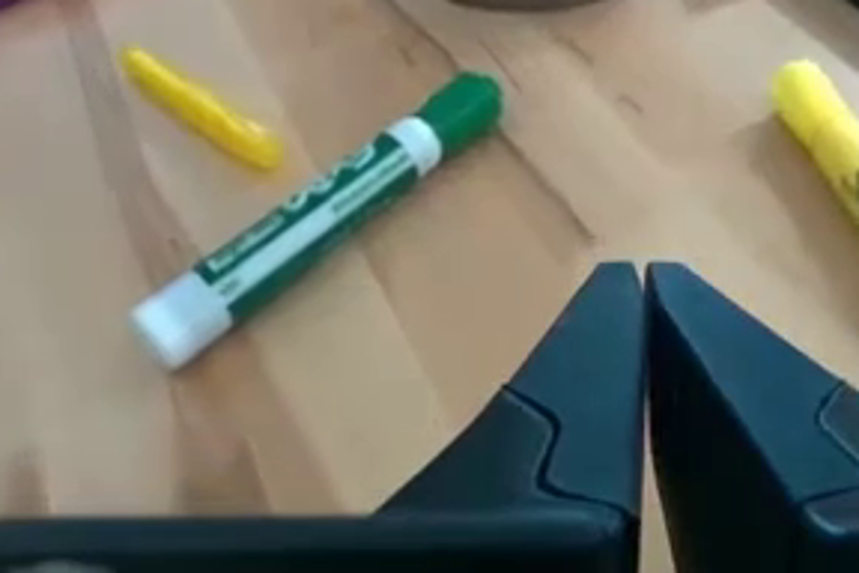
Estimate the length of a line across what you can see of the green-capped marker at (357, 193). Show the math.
True size ≈ 11.8 cm
Edges: (147, 345), (498, 92)
Size in the image = √((498 - 147)² + (345 - 92)²) = 433 px
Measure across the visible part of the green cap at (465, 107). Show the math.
True size ≈ 2.3 cm
Edges: (434, 130), (496, 87)
Size in the image = √((496 - 434)² + (130 - 87)²) = 75 px
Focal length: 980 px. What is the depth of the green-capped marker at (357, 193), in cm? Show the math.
Distance from the camera = focal length × true size / size in the image = 980 × 11.8 / 433 = 26.7 cm
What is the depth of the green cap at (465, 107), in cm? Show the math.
Distance from the camera = focal length × true size / size in the image = 980 × 2.3 / 75 = 30.1 cm
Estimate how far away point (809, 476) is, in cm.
6.2
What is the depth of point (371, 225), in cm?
27.4
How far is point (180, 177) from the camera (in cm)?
29.4
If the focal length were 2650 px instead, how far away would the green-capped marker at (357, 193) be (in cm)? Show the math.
Distance from the camera = focal length × true size / size in the image = 2650 × 11.8 / 433 = 72.2 cm
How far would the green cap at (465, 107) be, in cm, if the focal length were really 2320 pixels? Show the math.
Distance from the camera = focal length × true size / size in the image = 2320 × 2.3 / 75 = 71.1 cm
